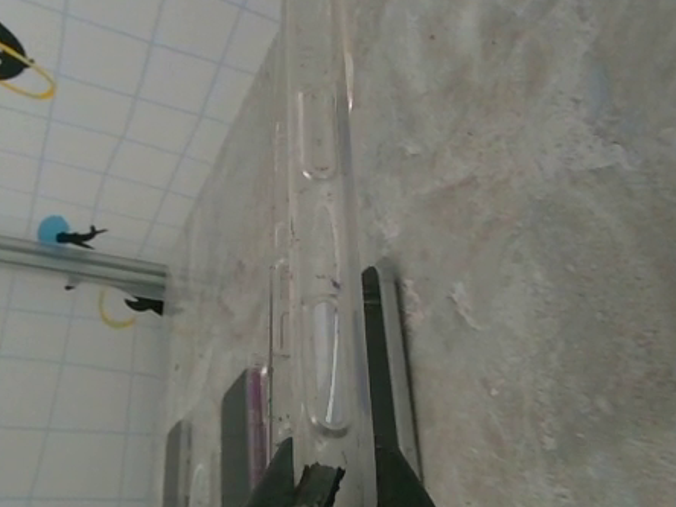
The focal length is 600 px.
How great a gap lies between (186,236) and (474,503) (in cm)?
63.2

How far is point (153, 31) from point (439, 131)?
16.18 inches

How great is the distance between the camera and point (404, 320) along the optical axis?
270mm

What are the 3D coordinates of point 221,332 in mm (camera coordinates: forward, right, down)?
(542, -106, 72)

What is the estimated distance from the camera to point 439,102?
0.277 metres

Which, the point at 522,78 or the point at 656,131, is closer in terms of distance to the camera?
the point at 656,131

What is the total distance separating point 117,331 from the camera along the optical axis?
34.11 inches

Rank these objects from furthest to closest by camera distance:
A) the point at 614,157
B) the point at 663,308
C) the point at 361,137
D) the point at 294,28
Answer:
the point at 361,137 → the point at 614,157 → the point at 663,308 → the point at 294,28

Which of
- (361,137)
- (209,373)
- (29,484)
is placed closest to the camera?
(361,137)

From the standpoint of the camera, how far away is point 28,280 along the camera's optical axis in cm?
84.2

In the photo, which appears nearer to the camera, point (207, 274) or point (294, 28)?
point (294, 28)

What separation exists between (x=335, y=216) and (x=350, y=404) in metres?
0.030

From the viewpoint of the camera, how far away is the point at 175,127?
0.683 m

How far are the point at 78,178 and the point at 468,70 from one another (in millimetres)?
618

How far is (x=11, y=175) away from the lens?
72.9 cm

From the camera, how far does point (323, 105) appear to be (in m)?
0.108

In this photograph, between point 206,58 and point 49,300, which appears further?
point 49,300

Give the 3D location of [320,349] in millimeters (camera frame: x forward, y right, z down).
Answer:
(85, -3, 14)

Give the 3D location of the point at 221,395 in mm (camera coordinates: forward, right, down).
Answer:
(504, -99, 120)

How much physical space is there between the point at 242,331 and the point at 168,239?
430mm

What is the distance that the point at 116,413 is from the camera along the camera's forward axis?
80.4 cm

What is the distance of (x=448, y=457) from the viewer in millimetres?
224

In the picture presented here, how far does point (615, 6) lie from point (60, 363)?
31.69 inches
